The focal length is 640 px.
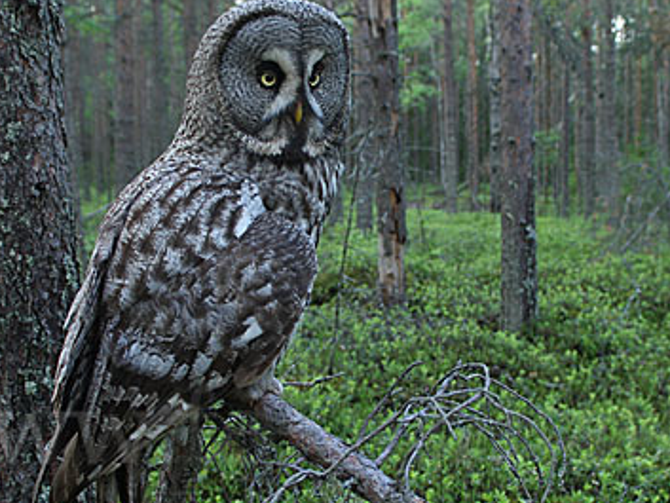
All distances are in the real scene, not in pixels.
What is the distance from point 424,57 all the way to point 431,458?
35.0 metres

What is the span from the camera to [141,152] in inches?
920

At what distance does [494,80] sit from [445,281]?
8.13m

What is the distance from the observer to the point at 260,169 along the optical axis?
2.36 metres

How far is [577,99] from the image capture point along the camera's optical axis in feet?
69.6

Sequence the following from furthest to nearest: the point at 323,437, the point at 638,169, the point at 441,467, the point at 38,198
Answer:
the point at 638,169
the point at 441,467
the point at 38,198
the point at 323,437

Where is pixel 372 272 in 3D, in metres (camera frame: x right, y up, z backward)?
(0.61, -0.33, -9.88)

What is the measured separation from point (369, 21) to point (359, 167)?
2164 mm

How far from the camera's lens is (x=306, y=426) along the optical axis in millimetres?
2020

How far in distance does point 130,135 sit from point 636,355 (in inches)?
396

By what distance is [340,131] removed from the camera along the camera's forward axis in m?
2.57

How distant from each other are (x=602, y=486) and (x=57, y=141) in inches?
159

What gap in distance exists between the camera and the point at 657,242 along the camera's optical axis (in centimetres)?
1144

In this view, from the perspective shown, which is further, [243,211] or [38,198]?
[38,198]

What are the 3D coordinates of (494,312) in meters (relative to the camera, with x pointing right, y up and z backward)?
(2.09, -0.79, -8.15)

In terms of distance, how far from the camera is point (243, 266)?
83.1 inches

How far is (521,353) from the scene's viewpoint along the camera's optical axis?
6615 millimetres

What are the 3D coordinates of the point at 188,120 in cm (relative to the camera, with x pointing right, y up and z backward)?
(-52, 47, -242)

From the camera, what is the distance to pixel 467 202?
25541mm

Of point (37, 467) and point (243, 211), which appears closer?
point (243, 211)

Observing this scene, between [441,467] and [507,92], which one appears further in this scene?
[507,92]

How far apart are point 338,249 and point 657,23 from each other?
50.6 ft

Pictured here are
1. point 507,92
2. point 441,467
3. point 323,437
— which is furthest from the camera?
point 507,92
